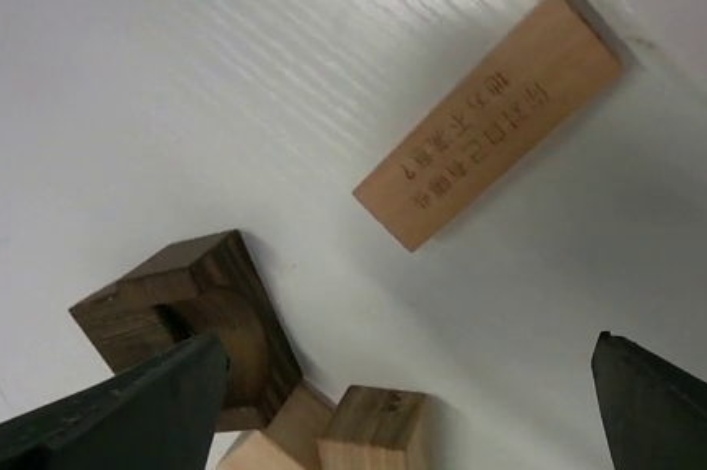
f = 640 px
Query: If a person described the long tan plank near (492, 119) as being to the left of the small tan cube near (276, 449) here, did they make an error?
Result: Yes
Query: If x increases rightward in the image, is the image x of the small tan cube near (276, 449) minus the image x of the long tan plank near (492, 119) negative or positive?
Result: Negative
